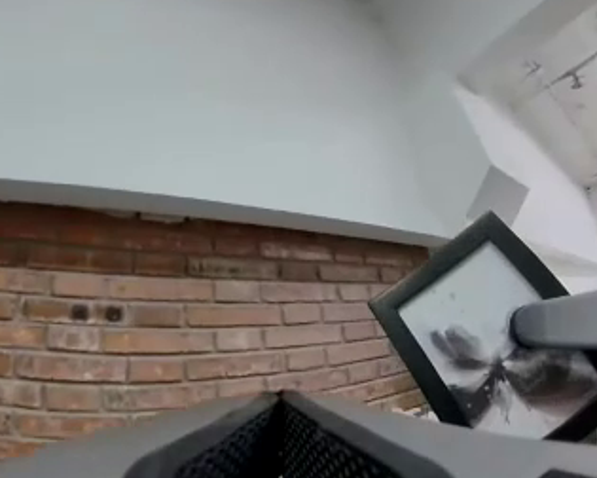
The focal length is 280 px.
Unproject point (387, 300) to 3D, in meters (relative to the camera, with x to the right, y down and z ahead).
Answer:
(0.059, 0.041, 0.183)

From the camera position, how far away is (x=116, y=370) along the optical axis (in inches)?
19.45

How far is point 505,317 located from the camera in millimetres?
156

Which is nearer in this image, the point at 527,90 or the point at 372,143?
the point at 372,143

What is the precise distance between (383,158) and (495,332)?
2.923ft

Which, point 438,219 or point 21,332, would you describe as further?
point 438,219

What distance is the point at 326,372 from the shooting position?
0.722m

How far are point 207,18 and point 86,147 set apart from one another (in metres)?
0.673

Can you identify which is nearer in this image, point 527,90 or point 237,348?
point 237,348

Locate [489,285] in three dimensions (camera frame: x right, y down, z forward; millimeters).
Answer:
(122, 29, 164)

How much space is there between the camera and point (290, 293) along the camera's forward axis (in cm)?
76.1

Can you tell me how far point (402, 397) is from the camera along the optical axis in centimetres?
80.6

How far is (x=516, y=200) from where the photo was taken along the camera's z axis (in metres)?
1.070

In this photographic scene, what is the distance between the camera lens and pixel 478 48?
1026 mm

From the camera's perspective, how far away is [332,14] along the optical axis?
1278 millimetres

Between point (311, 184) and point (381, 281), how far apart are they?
419 mm

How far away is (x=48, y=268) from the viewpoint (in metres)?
0.491

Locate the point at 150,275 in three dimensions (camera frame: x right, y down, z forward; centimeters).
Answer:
(-33.8, 8.5, 60.2)

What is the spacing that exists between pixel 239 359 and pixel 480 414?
0.574m

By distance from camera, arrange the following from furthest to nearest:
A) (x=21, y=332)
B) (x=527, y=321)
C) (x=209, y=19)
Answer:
(x=209, y=19) → (x=21, y=332) → (x=527, y=321)

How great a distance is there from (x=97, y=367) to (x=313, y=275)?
58.8cm

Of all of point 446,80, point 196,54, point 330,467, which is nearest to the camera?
point 330,467

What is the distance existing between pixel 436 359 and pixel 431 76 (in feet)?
4.375
